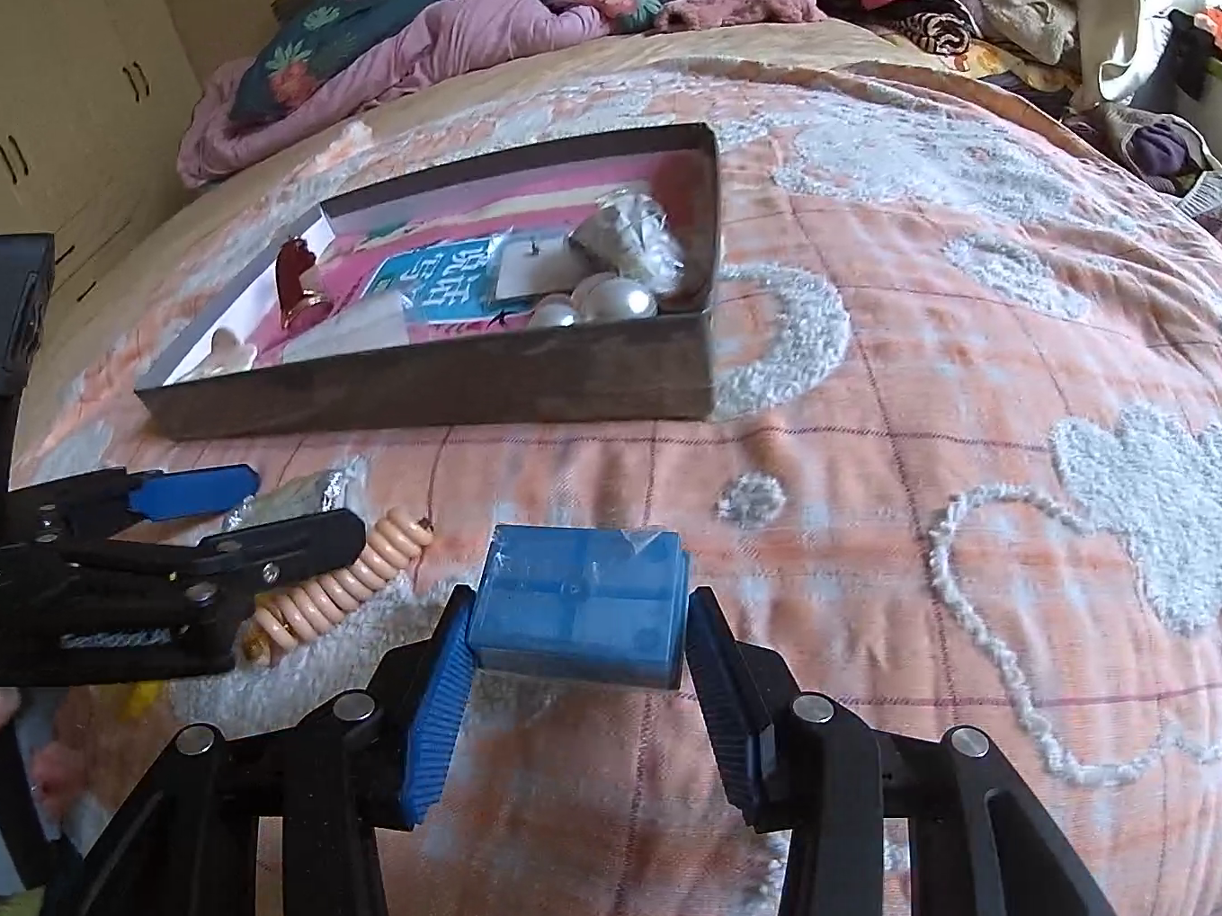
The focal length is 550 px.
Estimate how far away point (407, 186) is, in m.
0.357
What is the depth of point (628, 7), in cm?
107.3
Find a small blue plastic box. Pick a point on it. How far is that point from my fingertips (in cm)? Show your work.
Where the fingertips would meet: at (586, 617), depth ≈ 12.9 cm
Small blue plastic box: at (584, 603), depth ≈ 10.3 cm
Forward = object depth - fingertip depth = 10.3 - 12.9 = -2.6 cm
Right of the fingertips ≈ -0.1 cm
Down from the fingertips ≈ -1.0 cm
Straight-line distance = √(forward² + right² + down²) = √((-2.6)² + (-0.1)² + (-1.0)²) = 2.8 cm
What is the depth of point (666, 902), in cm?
9.2
